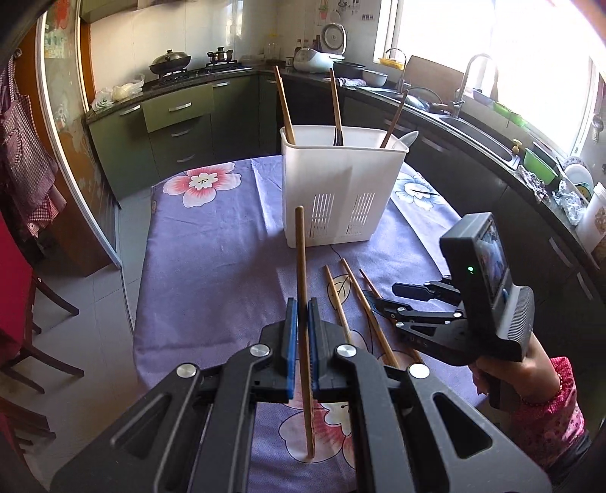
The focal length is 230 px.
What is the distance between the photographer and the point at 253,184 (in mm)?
431

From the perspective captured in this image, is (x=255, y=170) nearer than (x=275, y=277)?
No

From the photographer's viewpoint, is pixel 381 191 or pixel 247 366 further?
pixel 381 191

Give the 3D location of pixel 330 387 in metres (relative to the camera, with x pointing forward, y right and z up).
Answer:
(0.066, 0.009, -0.045)

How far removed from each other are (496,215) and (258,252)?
31.43 inches

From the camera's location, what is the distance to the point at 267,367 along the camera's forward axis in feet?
0.246

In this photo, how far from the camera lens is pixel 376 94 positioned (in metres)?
0.852

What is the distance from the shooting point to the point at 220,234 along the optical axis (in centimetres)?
34.2

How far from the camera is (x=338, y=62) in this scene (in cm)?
103.3

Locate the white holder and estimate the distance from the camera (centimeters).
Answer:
(341,189), 26.1 centimeters

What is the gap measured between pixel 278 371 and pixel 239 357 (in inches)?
0.58

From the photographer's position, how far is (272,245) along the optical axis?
0.333 m

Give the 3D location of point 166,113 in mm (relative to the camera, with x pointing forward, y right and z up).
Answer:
(1106, -853, 849)

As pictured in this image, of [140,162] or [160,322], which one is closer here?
[160,322]

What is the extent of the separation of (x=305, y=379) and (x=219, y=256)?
0.232 metres

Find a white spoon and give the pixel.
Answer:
[407,138]

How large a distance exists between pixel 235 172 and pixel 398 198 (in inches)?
13.45

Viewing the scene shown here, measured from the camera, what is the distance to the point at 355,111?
3.042ft

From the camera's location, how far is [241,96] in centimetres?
142.3

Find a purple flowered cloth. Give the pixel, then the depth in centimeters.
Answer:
[212, 247], 32.5 centimeters
